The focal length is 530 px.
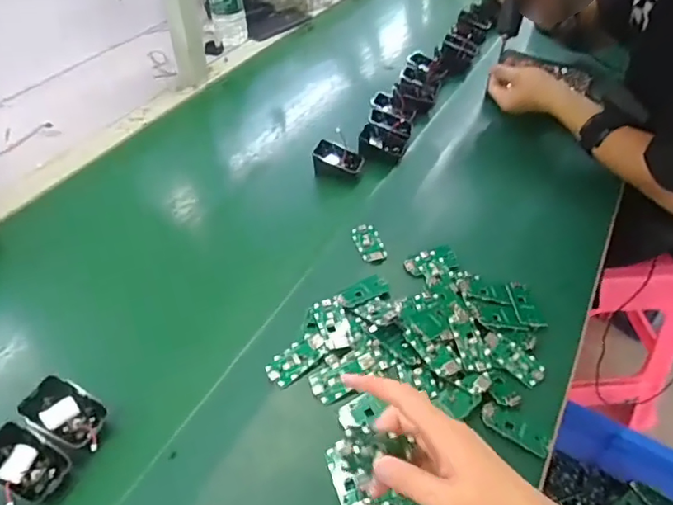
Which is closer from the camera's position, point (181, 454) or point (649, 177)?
point (181, 454)

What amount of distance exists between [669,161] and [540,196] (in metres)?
0.163

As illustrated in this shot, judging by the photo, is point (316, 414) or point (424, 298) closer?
point (316, 414)

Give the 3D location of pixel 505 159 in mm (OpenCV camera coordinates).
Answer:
(257, -140, 803)

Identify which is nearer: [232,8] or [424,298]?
[424,298]

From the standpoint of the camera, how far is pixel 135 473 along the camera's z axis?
1.508 ft

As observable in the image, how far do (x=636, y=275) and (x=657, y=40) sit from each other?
43.6cm

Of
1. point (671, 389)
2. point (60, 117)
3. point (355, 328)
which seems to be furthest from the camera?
point (671, 389)

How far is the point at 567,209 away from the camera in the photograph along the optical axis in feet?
2.356

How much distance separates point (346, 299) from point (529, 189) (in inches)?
13.83

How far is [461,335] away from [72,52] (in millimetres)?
943

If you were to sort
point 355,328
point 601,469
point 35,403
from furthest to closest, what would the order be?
point 601,469
point 355,328
point 35,403

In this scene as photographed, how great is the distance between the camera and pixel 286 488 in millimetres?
453

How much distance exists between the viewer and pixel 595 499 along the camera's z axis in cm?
76.6

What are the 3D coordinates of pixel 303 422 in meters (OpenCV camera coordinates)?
(-0.030, 0.155, 0.485)

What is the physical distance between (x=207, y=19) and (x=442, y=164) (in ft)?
2.107

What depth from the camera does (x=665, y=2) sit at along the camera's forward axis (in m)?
0.655

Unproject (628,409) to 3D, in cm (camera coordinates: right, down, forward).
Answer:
(66.3, 35.6, 120.1)

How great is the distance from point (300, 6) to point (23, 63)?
0.574 m

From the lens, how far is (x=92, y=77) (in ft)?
3.400

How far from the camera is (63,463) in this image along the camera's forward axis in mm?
448

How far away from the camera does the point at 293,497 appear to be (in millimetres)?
447

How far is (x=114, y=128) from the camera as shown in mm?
854
